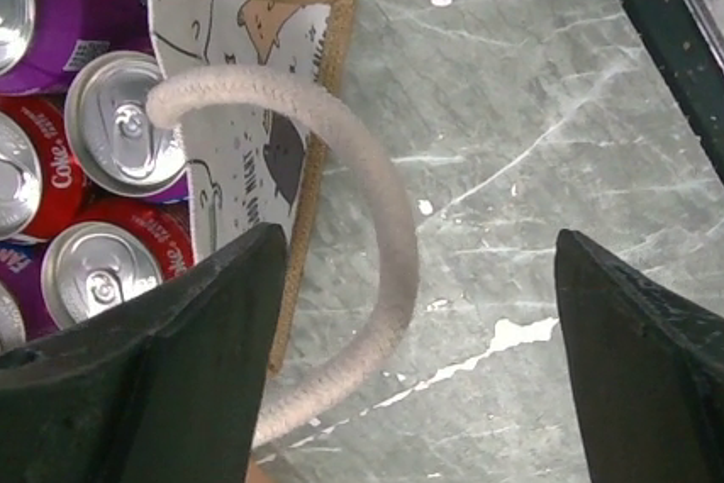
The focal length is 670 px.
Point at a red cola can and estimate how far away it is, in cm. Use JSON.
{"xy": [7, 178], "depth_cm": 25.6}
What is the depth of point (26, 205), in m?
0.26
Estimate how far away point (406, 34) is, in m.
0.34
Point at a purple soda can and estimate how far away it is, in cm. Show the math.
Location: (131, 158)
Endpoints: (99, 58), (142, 199)
Apparent size = sqrt((142 - 99)^2 + (199 - 58)^2) = 147 px
True size: about 5.4 cm
Distance = focal length * true size / apparent size = 670 * 5.4 / 147 = 24.6 cm
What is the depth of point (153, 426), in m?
0.08
